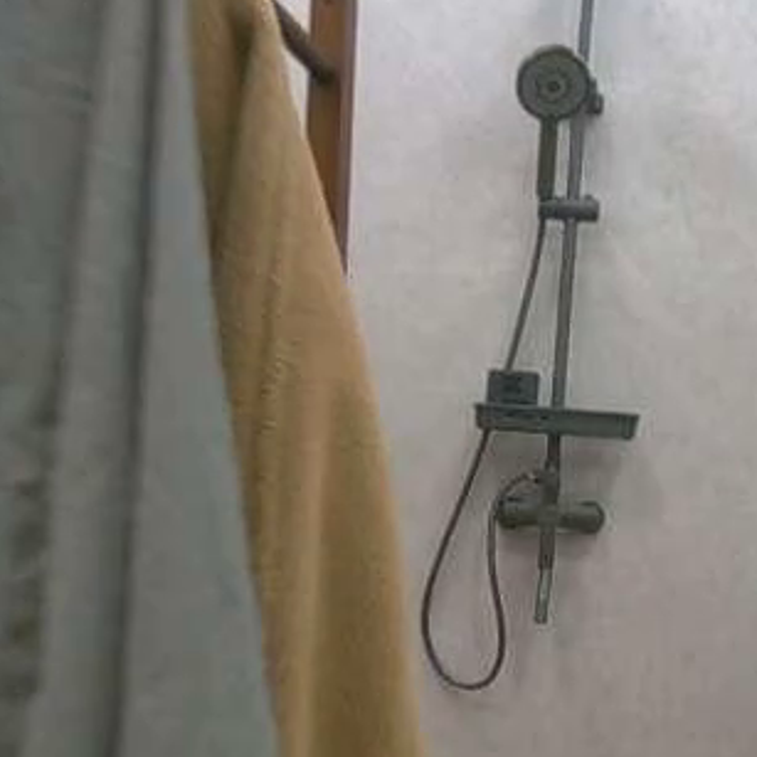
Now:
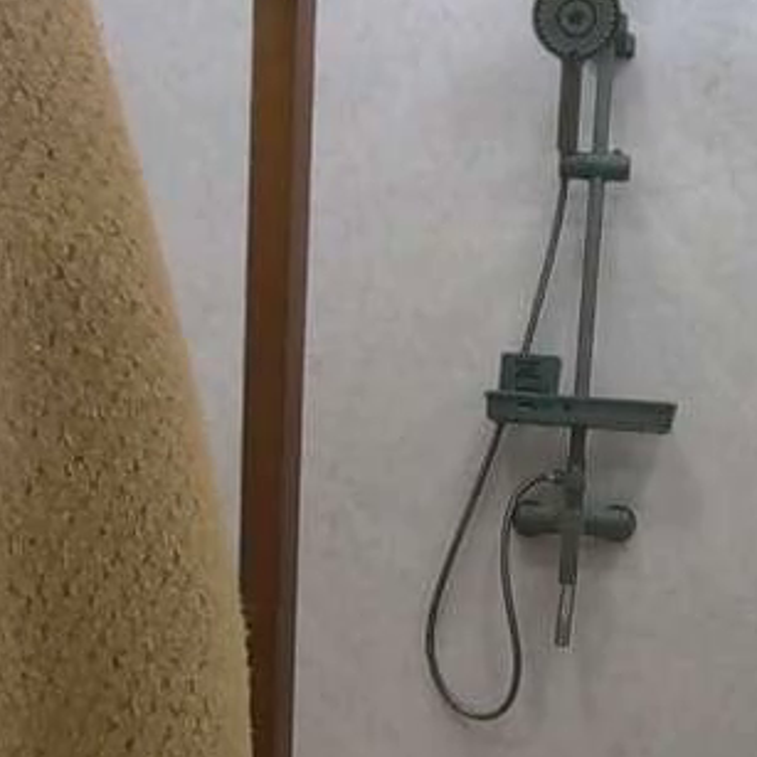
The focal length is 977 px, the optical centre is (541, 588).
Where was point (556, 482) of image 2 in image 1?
[535, 481]
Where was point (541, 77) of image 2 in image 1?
[522, 133]
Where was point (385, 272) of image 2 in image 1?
[386, 298]
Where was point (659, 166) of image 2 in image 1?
[624, 208]
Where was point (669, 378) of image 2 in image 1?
[633, 391]
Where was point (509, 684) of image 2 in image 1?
[494, 657]
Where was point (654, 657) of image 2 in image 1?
[621, 633]
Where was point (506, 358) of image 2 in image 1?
[492, 374]
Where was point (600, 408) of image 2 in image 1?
[574, 417]
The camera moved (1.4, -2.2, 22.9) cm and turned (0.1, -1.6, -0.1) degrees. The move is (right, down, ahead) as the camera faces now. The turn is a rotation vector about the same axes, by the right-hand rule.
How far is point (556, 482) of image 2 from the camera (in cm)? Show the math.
In image 1: (535, 481)
Lens distortion: small
Without the rotation = (535, 481) rotated by (-0.1, 1.6, 0.1) degrees = (562, 483)
Parallax in x = 562 - 556 = 6 px, too small to triangulate
Depth ~ 149.7 cm
